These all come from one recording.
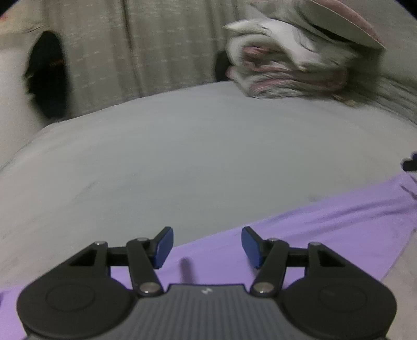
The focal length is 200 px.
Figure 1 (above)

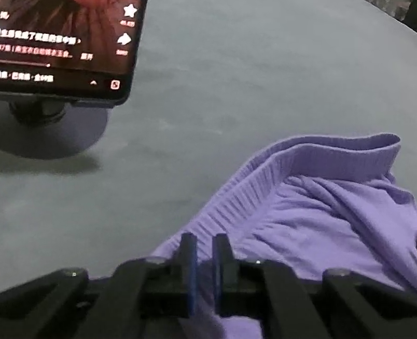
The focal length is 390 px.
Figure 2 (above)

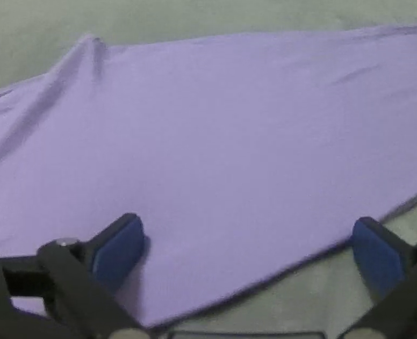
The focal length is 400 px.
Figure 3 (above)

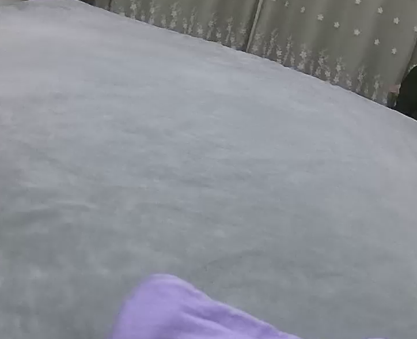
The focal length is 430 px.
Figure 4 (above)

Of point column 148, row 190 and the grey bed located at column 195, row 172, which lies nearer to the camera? Point column 148, row 190.
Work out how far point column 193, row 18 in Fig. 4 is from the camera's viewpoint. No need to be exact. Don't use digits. Ninety-two inches.
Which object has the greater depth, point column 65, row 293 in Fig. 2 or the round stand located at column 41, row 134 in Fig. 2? The round stand located at column 41, row 134 in Fig. 2.
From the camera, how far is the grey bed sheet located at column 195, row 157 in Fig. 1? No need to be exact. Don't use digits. Thirteen inches.
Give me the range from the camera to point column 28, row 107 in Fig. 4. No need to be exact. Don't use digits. Seventeen inches.
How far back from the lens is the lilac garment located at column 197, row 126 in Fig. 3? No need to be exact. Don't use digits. Eight inches.
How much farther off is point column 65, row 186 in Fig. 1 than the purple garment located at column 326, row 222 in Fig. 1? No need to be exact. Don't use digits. Five inches.
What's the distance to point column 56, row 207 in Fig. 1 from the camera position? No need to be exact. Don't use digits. Ten inches.
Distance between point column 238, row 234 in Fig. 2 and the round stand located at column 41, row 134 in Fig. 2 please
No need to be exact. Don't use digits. Five inches.
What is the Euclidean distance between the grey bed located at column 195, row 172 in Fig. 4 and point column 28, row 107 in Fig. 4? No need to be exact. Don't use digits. Eight inches.
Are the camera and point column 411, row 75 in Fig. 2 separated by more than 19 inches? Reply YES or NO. YES.
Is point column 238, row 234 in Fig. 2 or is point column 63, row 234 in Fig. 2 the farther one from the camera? Point column 238, row 234 in Fig. 2.
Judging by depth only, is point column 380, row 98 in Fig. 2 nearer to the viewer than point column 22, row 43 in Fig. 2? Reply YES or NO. NO.
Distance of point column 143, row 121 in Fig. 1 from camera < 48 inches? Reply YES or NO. YES.
